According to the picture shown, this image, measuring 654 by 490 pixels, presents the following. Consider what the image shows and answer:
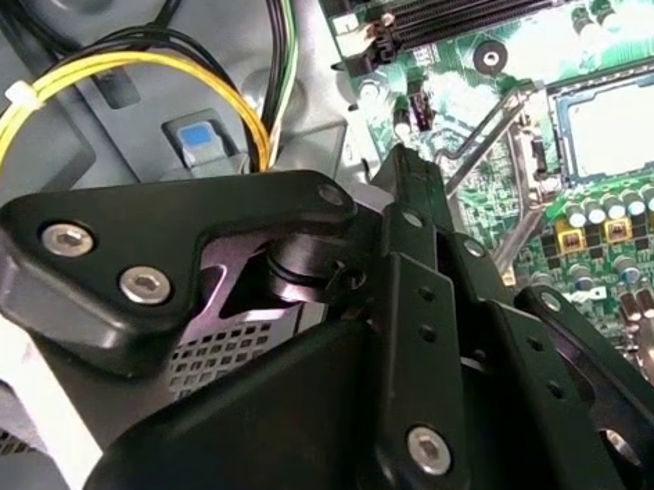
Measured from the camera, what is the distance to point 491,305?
0.330 ft

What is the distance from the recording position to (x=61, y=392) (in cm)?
7.0

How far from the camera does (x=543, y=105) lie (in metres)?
0.188

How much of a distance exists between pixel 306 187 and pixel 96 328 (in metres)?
0.054

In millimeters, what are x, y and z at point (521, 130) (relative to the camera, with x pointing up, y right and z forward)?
(42, 71, 194)

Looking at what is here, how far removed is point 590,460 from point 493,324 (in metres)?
0.029

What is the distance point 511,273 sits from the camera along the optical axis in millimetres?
237

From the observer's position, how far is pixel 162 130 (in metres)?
0.231

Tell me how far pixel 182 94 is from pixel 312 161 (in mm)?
61

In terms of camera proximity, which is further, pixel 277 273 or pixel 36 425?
pixel 277 273

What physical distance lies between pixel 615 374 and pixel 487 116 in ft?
0.384

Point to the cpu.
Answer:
(614,128)

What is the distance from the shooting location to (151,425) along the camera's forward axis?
61 millimetres

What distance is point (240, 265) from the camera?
0.339 feet

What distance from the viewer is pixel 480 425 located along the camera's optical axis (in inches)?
3.19

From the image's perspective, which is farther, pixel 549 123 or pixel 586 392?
pixel 549 123

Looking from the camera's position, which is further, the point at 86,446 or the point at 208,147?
the point at 208,147

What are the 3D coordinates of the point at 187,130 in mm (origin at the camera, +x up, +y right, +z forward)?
(47, -57, 229)
